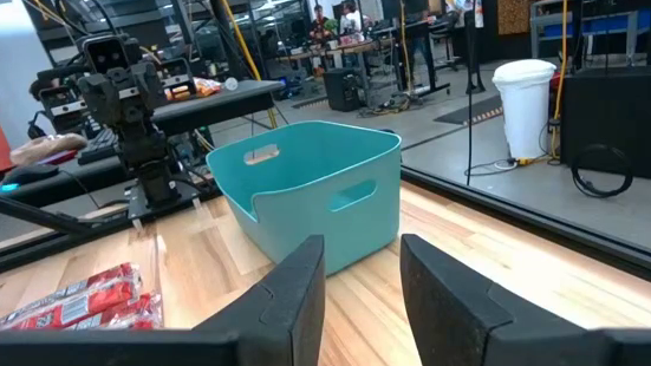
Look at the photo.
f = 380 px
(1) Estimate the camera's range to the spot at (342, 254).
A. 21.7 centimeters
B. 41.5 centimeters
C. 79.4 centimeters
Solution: B. 41.5 centimeters
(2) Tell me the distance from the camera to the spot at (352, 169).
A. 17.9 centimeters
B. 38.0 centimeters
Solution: B. 38.0 centimeters
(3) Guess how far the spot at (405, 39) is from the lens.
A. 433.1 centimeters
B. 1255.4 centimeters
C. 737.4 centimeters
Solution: A. 433.1 centimeters
